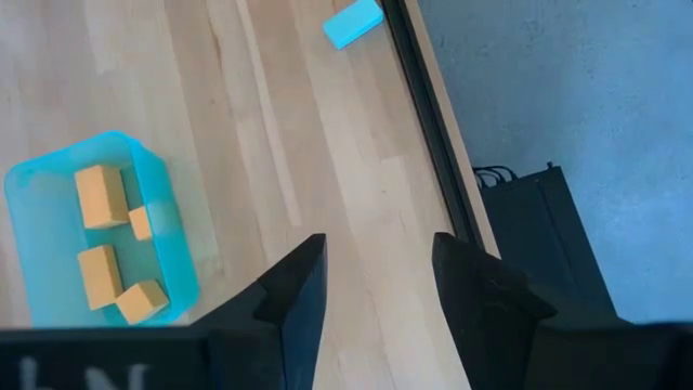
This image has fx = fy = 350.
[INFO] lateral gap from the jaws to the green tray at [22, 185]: left 31.8 centimetres
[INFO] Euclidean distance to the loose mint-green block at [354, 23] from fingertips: 33.7 centimetres
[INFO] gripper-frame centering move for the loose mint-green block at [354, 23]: right 0.1 centimetres / up 9.5 centimetres
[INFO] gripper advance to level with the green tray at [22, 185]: 21.8 centimetres
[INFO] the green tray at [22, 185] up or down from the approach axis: down
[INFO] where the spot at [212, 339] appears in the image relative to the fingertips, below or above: below
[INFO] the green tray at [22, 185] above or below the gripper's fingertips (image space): above
